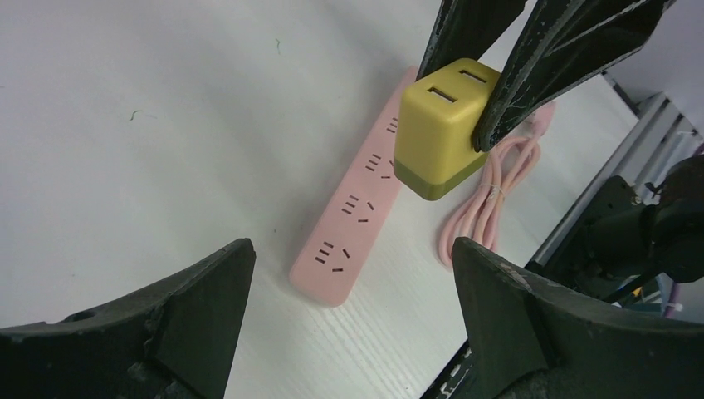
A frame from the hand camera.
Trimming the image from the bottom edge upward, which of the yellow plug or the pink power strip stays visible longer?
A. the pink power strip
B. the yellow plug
B
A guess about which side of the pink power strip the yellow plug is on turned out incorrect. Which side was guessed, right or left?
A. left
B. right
A
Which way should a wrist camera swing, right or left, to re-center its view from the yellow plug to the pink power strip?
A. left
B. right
A
